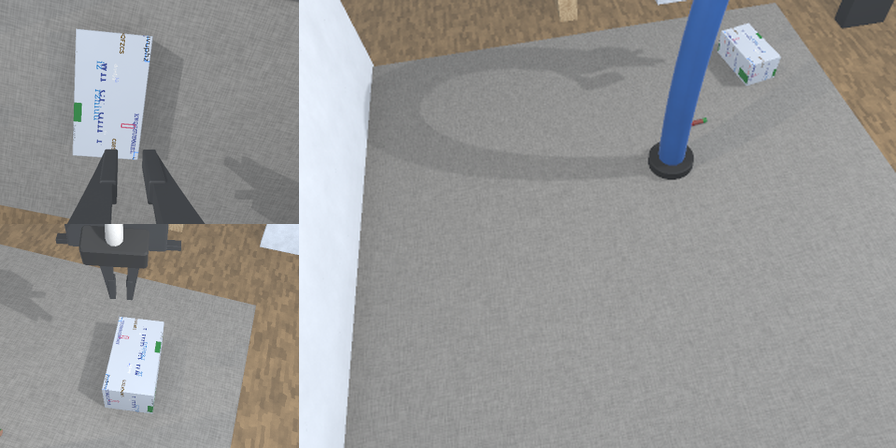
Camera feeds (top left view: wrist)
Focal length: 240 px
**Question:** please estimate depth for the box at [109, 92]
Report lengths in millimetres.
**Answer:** ~237mm

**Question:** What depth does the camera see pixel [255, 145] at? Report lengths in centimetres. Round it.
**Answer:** ~34cm

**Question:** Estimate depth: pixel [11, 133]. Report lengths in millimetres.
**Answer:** ~296mm

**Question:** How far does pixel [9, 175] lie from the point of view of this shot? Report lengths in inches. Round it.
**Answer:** ~12in

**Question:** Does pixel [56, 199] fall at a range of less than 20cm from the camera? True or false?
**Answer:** False

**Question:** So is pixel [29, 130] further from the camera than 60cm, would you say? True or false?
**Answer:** False

